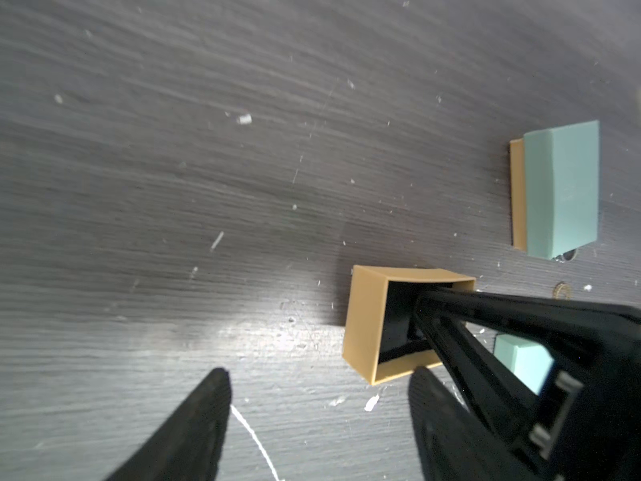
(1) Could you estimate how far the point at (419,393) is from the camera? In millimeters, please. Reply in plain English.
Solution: From where the picture was taken, the point at (419,393) is about 90 millimeters away.
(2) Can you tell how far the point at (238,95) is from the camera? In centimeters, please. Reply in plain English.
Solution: In camera coordinates, the point at (238,95) has a depth of 12.7 centimeters.
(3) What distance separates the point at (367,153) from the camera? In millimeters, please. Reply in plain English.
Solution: The point at (367,153) lies at roughly 154 millimeters from the camera.
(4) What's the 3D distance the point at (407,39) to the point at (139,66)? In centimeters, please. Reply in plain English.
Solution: The straight-line distance between the point at (407,39) and the point at (139,66) is 14.1 centimeters.
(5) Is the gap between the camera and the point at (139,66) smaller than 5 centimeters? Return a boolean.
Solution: false
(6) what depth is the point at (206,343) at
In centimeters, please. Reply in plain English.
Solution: The estimated depth of the point at (206,343) from the camera is 13.6 centimeters.
